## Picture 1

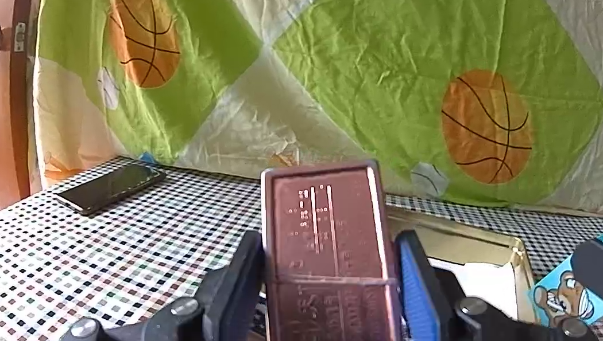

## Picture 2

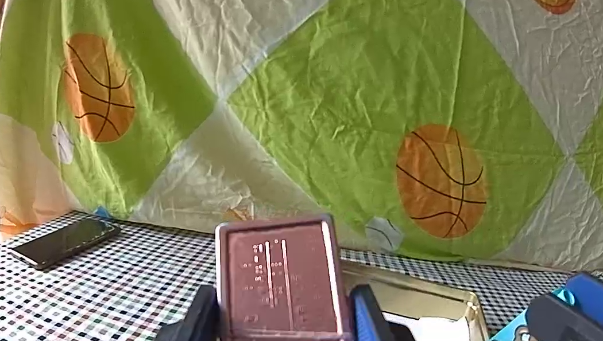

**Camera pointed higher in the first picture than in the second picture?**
no

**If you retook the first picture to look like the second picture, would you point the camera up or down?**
up

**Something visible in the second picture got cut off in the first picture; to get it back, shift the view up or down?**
up

